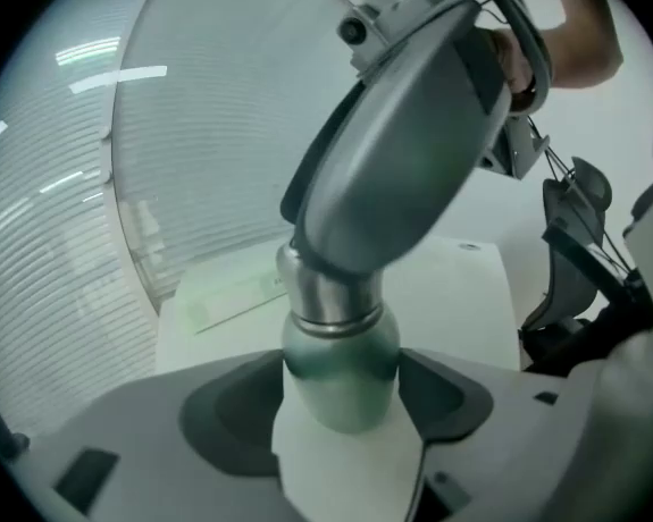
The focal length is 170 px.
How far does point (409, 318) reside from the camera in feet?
0.67

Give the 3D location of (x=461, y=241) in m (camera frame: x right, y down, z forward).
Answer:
(0.471, -0.075, 0.497)

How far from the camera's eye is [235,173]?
434 millimetres

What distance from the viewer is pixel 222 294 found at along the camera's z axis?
23.8 cm

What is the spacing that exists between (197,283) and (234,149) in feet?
1.27

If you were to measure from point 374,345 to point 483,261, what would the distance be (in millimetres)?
452

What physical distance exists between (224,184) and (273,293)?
353mm

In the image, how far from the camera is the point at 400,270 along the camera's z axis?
342 mm

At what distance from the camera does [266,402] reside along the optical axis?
6.2cm

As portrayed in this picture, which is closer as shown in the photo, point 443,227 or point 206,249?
point 206,249

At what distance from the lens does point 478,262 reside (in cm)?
32.5

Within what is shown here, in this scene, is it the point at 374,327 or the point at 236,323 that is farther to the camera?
the point at 236,323

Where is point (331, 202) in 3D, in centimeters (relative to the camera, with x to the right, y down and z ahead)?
(0.1, -1.2, 3.5)

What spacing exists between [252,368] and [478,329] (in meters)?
0.24

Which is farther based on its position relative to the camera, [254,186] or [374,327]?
[254,186]

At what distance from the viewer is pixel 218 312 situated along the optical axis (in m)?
0.24

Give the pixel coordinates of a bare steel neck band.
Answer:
[341,370]

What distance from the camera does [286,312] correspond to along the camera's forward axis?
25.4 cm
